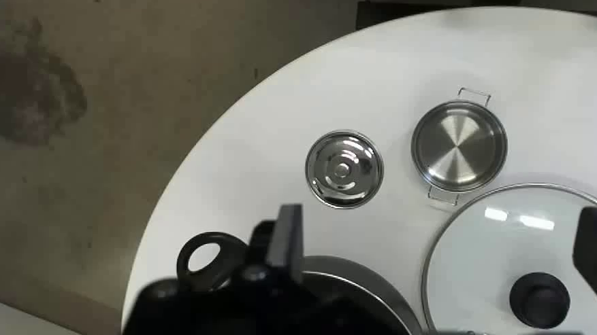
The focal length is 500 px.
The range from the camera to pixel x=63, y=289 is 67in.
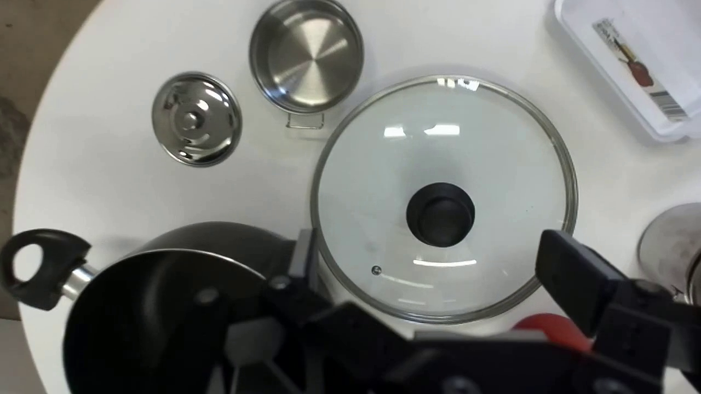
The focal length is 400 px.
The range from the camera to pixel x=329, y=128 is 16in.
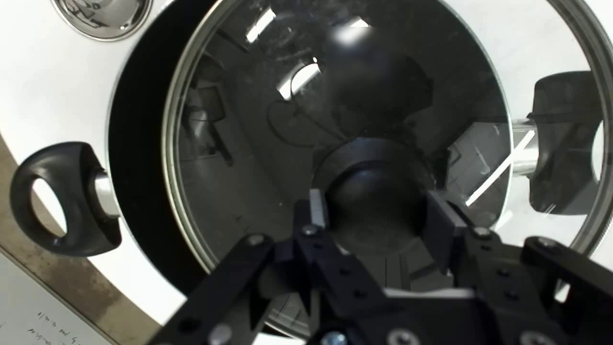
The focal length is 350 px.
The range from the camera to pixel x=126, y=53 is 12in.
